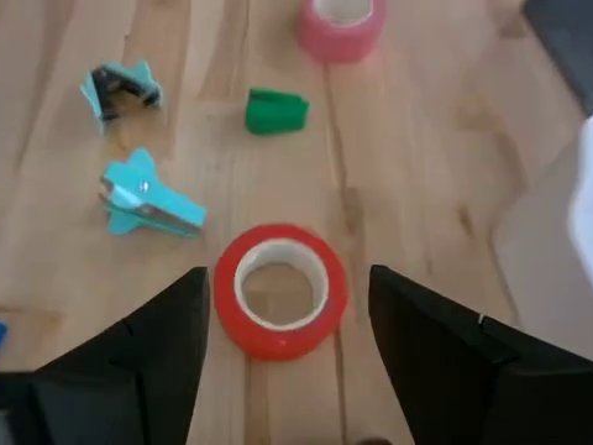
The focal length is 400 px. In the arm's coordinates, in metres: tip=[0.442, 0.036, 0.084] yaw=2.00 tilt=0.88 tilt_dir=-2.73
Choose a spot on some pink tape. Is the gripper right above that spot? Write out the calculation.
Pink tape: pixel (337, 25)
Going straight down, the gripper lands at: (280, 352)
Offset right in the picture ≈ 0.043 m
Offset up in the picture ≈ 0.214 m
Picture right, in the arm's axes = (cos(yaw), sin(yaw)) = (cos(2.00), sin(2.00)) = (-0.416, 0.909)
Picture up, in the arm's axes = (-sin(yaw), cos(yaw)) = (-0.909, -0.416)
Move = offset right × picture right + offset up × picture up = 0.043 × (-0.416, 0.909) + 0.214 × (-0.909, -0.416) = (-0.212, -0.050) m
Goal = tip + move = (0.442, 0.036) + (-0.212, -0.050) = (0.230, -0.014) m
Distance to move = √((-0.212)² + (-0.050)²) = 0.218 m
Lined up (within 0.02 m)? 0.218 ≥ 0.02, so no
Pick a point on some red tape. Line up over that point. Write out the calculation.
Red tape: pixel (281, 288)
Going straight down, the gripper lands at: (280, 352)
Offset right in the picture ≈ 0.002 m
Offset up in the picture ≈ 0.036 m
Picture right, in the arm's axes = (cos(yaw), sin(yaw)) = (cos(2.00), sin(2.00)) = (-0.416, 0.909)
Picture up, in the arm's axes = (-sin(yaw), cos(yaw)) = (-0.909, -0.416)
Move = offset right × picture right + offset up × picture up = 0.002 × (-0.416, 0.909) + 0.036 × (-0.909, -0.416) = (-0.034, -0.013) m
Goal = tip + move = (0.442, 0.036) + (-0.034, -0.013) = (0.408, 0.023) m
Distance to move = √((-0.034)² + (-0.013)²) = 0.036 m
Lined up already (within 0.02 m)? 0.036 ≥ 0.02, so no
